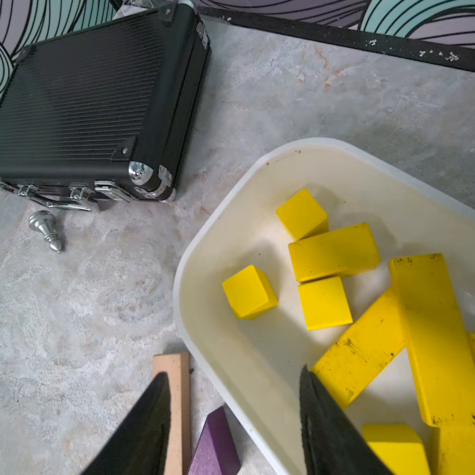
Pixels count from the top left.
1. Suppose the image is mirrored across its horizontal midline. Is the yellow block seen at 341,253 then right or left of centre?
right
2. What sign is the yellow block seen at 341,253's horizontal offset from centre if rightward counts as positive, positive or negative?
positive
